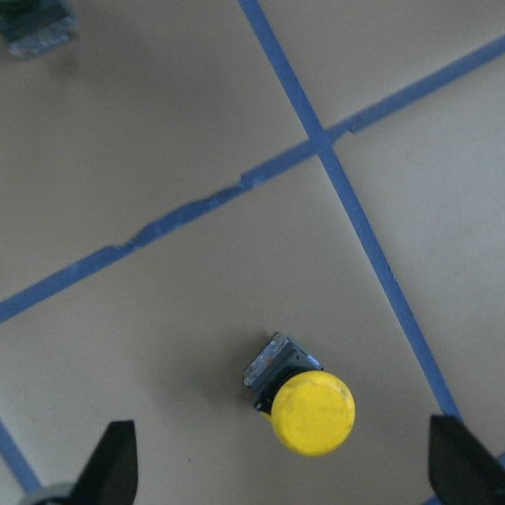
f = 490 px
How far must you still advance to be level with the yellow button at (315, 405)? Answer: Around 0.058 m
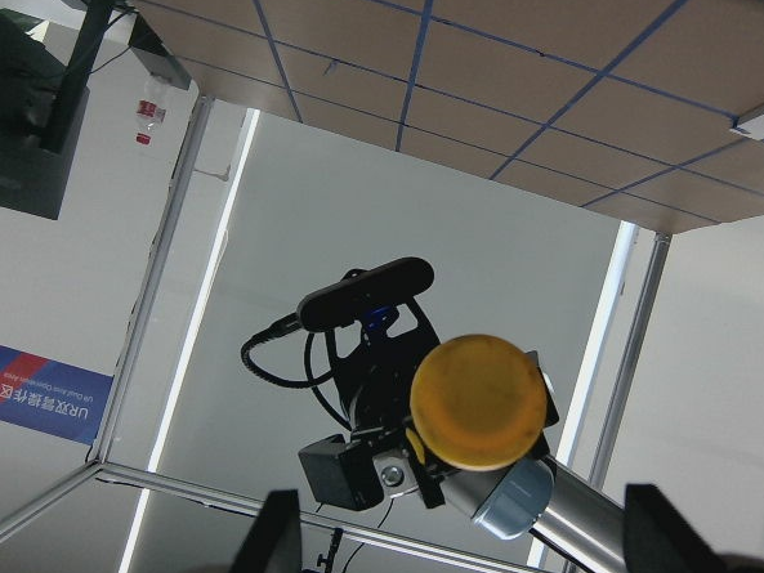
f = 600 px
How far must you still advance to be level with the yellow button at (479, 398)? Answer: Around 0.011 m
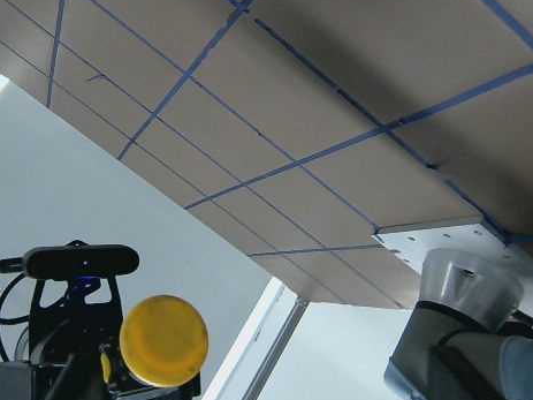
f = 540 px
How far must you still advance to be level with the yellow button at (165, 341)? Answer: Around 0.071 m
